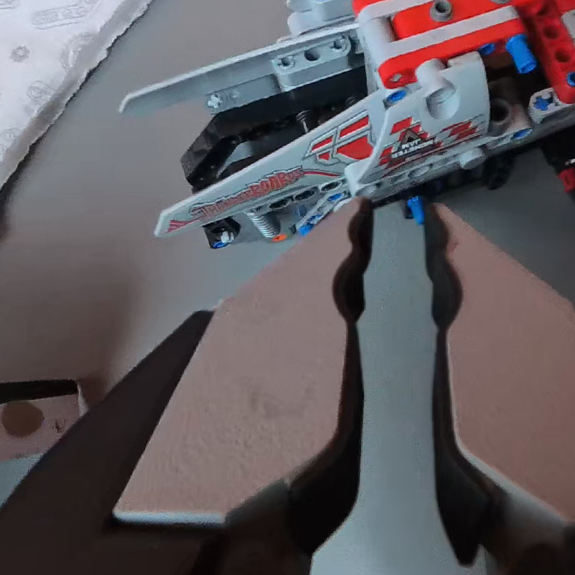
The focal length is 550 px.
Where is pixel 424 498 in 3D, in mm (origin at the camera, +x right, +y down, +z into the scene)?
(51, 75, 197)

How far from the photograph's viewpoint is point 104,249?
0.812 feet

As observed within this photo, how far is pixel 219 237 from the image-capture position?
0.660 feet

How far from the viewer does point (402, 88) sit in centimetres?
13.0

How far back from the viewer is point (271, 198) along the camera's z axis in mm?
172

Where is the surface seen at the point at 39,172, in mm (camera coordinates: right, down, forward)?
(-101, -50, 261)

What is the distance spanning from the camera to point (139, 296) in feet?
0.79

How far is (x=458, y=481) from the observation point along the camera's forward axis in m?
0.07

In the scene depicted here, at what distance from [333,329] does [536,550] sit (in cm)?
4.6

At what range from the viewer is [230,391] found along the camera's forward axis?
0.276ft

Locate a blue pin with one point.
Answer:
(416, 211)

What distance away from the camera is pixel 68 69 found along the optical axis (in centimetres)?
25.4
